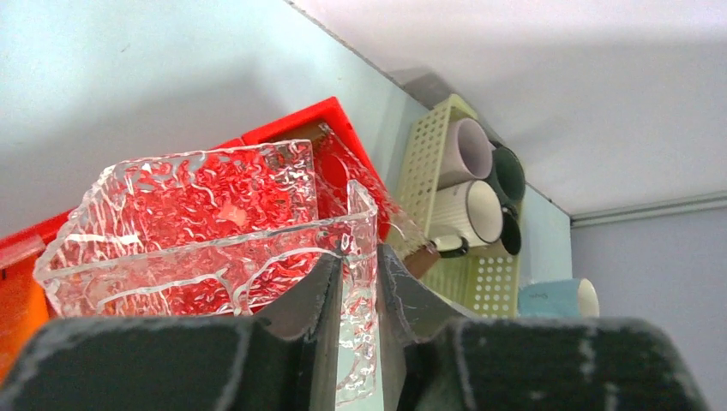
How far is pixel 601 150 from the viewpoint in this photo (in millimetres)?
679

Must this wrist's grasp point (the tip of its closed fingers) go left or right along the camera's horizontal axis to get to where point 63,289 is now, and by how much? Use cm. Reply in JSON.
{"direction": "left", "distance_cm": 9.8}

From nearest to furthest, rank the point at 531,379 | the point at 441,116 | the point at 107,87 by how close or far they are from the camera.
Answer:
the point at 531,379 → the point at 107,87 → the point at 441,116

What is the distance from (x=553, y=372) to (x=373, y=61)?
571 mm

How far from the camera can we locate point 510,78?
1.798ft

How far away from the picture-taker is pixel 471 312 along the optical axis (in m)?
0.554

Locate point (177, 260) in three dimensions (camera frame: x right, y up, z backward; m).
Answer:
(-0.065, -0.019, -0.127)

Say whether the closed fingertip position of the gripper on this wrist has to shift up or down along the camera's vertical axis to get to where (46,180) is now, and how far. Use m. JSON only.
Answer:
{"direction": "up", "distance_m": 0.039}

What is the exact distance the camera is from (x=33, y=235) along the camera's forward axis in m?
0.214

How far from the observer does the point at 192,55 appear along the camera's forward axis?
37.6cm

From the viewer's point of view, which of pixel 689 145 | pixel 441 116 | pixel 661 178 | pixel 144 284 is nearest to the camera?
pixel 144 284

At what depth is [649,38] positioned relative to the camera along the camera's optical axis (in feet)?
1.494

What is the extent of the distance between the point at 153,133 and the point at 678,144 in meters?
0.795

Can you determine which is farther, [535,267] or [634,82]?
[535,267]

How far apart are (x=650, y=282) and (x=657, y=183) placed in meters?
0.226

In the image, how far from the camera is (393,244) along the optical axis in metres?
0.367

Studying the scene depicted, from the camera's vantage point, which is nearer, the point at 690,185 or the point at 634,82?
the point at 634,82

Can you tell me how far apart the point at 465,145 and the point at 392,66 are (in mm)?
163

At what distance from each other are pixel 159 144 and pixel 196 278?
10.18 inches

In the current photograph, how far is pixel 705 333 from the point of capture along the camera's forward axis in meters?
0.715

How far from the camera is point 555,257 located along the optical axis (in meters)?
0.834

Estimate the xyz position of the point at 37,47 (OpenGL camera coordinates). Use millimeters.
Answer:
(-265, 128, -294)

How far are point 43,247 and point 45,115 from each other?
0.457 ft

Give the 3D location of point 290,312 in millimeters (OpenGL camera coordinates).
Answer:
(-16, -23, -80)

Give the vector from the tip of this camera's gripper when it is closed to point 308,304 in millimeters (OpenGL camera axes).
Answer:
(-12, -4, 64)

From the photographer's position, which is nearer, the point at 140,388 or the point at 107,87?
the point at 140,388

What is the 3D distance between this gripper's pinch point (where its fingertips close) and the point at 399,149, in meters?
0.422
